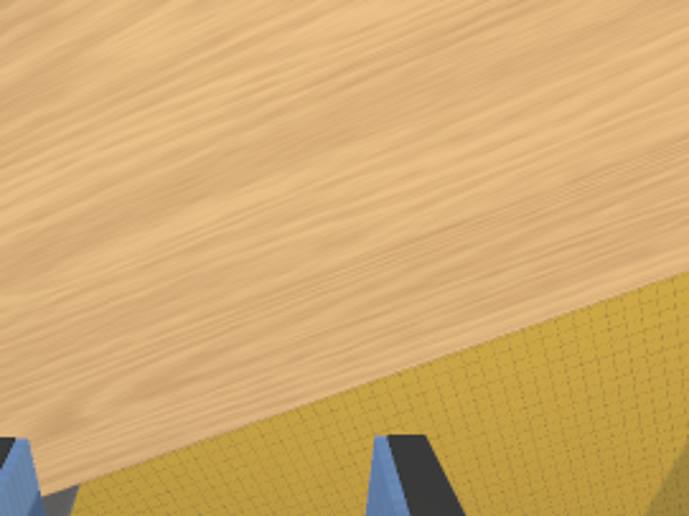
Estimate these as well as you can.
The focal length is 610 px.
### What distance is the spot at pixel column 560, row 179 from the camera at, in cm?
25.7 cm

### Compute the depth of the spot at pixel column 321, row 100 in camera coordinates. (Unit: cm)
22.9 cm

### how far away is the spot at pixel column 631, row 1 from the camera in this shot
(Unit: cm)
23.4 cm

### what depth is the spot at pixel column 497, row 471 at
(Unit: cm)
147.0 cm

### Would you say the spot at pixel column 682, row 367 or the spot at pixel column 214, row 255 is farther from the camera?
The spot at pixel column 682, row 367

### Give the depth of the spot at pixel column 189, row 13 relative to the camera. (Unit: cm)
21.0 cm

### how far apart the spot at pixel column 631, row 1 and the spot at pixel column 682, row 367
(Unit: cm)
137.2 cm

